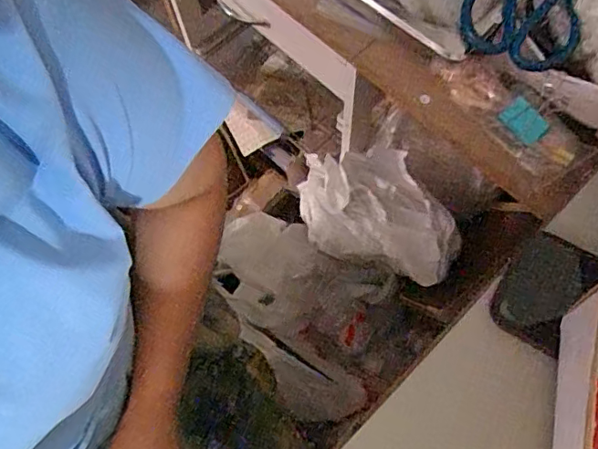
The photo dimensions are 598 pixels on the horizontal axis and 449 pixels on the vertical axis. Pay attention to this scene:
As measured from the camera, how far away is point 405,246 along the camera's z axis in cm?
73.2

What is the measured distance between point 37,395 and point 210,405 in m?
0.25

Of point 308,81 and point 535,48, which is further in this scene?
point 308,81

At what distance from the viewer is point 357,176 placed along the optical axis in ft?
2.52

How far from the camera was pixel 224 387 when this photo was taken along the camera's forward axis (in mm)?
545

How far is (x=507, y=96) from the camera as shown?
50.5cm

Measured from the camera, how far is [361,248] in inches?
29.69

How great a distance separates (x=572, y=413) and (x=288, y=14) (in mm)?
502

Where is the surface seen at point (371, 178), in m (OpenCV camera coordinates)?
(0.106, -0.068, 0.777)

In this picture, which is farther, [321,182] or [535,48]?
[321,182]

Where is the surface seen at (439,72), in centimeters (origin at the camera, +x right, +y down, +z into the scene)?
(14.8, -16.0, 55.3)

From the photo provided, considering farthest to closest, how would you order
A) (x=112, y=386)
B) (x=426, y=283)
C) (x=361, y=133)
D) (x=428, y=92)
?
(x=361, y=133) → (x=426, y=283) → (x=428, y=92) → (x=112, y=386)

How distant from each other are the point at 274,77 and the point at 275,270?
0.55 metres

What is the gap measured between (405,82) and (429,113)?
0.136 feet

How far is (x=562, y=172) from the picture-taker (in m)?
0.51

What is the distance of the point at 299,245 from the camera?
30.71 inches

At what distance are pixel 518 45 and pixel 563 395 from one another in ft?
1.00

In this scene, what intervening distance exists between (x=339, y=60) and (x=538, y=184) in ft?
0.84

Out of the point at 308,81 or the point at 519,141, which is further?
the point at 308,81

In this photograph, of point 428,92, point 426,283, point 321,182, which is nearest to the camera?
point 428,92

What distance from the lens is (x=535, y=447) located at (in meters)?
0.36

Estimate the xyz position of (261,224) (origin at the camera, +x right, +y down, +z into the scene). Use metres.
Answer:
(-0.055, 0.001, 0.775)

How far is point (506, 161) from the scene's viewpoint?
1.736ft
